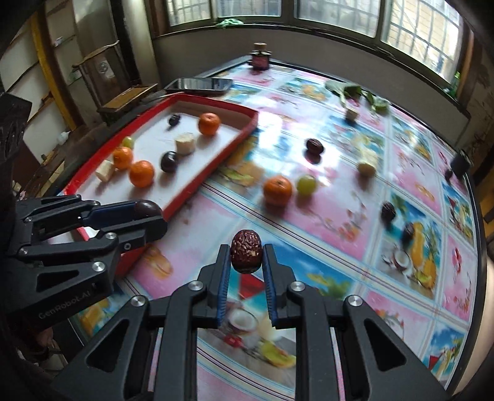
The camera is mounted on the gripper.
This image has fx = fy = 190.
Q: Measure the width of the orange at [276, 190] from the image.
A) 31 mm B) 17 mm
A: A
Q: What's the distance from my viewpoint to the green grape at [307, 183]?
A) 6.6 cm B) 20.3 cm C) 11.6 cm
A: B
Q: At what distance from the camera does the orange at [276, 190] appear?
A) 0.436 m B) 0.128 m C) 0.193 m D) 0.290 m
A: C
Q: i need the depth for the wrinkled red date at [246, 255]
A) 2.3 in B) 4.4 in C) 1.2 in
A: B
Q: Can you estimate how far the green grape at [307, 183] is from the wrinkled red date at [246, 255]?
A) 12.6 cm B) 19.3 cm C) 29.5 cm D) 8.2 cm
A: A
